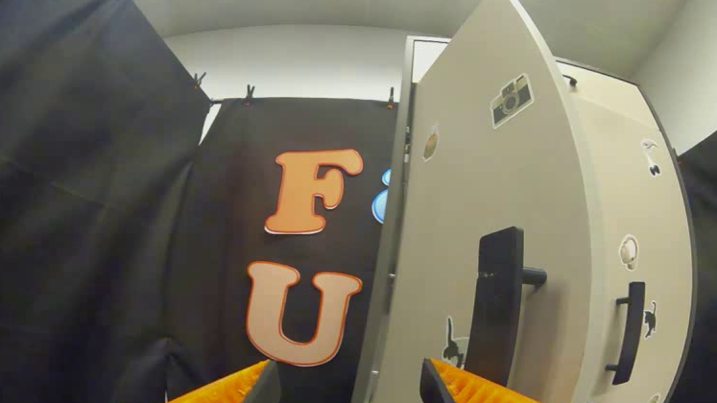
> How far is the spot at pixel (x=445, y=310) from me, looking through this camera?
22.5 centimeters
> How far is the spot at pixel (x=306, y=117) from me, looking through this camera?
97.3 centimeters
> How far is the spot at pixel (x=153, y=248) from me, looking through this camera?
65.2 centimeters
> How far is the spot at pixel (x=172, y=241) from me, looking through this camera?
71.8 centimeters
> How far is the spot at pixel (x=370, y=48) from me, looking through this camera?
142.4 centimeters
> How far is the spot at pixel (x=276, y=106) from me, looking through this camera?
102.0 centimeters
